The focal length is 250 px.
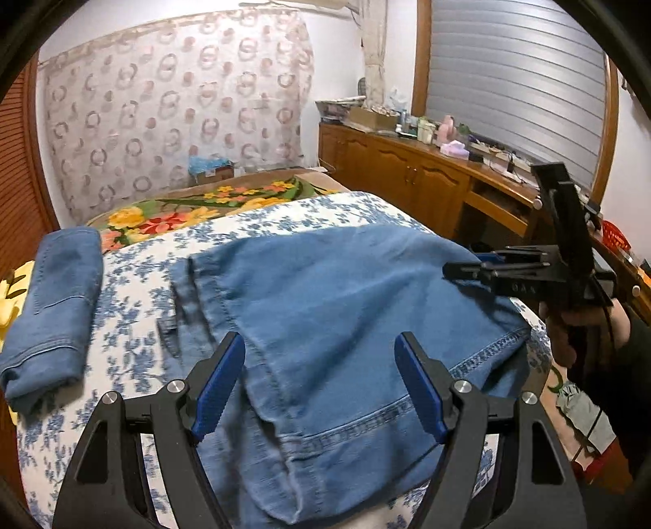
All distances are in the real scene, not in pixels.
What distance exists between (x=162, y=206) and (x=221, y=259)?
3.663ft

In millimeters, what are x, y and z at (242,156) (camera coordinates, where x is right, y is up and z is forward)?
(-596, 915, 1764)

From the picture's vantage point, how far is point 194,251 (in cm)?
31.0

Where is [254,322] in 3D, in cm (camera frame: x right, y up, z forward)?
(-3.7, -2.8, 14.2)

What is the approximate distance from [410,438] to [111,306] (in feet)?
1.055

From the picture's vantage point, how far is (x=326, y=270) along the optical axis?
0.185m

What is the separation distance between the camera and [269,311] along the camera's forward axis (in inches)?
5.86

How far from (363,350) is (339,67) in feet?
7.693

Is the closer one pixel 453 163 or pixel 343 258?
pixel 343 258

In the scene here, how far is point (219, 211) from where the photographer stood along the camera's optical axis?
3.231 feet

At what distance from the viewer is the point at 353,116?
1593 mm

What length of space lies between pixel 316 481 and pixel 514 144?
5.663 feet

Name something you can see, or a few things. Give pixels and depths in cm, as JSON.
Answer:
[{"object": "jeans", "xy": [346, 309], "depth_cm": 15.2}, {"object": "flower-print bed", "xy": [134, 285], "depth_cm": 25.3}]

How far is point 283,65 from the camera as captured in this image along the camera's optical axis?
1.430 m

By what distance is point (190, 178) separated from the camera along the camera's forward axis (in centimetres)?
159.7

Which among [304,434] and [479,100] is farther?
[479,100]

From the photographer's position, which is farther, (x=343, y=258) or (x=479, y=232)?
(x=479, y=232)

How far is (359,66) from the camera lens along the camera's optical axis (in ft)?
5.469
